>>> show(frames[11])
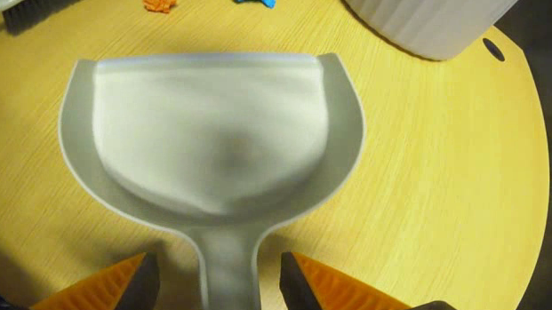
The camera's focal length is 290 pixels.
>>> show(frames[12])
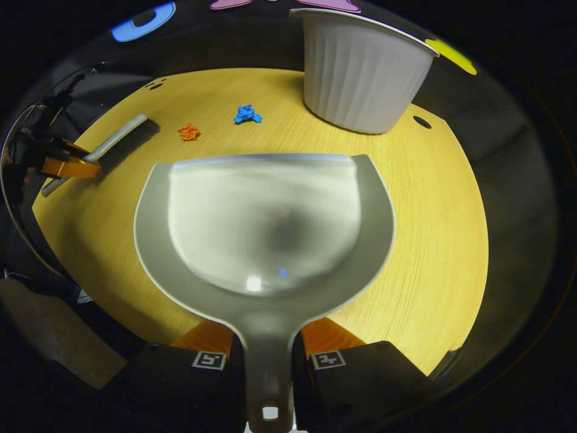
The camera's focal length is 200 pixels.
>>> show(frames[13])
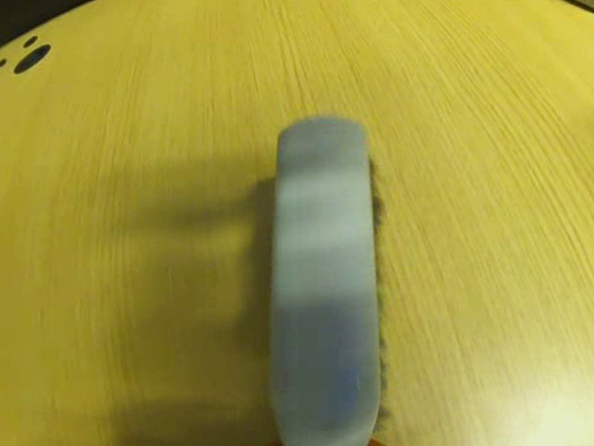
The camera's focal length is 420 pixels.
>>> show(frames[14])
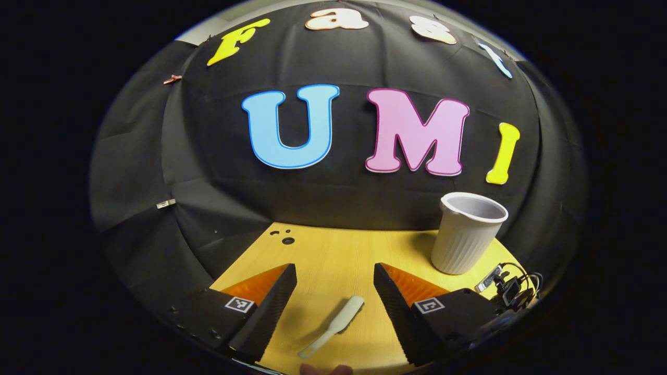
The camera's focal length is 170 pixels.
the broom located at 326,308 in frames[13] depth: 115 mm
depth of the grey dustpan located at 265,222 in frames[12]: 164 mm
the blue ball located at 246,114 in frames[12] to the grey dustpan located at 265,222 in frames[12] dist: 229 mm
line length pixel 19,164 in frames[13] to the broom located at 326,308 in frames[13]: 303 mm
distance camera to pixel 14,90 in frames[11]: 182 mm
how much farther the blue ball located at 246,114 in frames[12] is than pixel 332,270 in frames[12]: 121 mm
